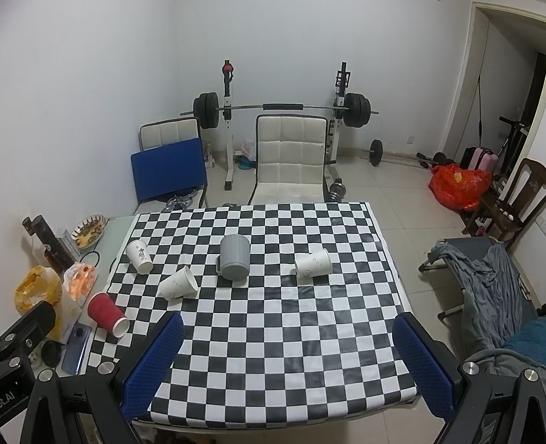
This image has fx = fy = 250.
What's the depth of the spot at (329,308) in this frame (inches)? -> It's roughly 24.2 inches from the lens.
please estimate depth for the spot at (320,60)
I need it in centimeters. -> Maybe 198.7 centimeters.
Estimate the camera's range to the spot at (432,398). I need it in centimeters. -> Maybe 6.4 centimeters.
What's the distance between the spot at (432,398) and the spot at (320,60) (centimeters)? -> That's roughly 252.0 centimeters.
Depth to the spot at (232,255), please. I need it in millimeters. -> I'd say 661 millimeters.
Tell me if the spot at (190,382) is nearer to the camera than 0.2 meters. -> No.
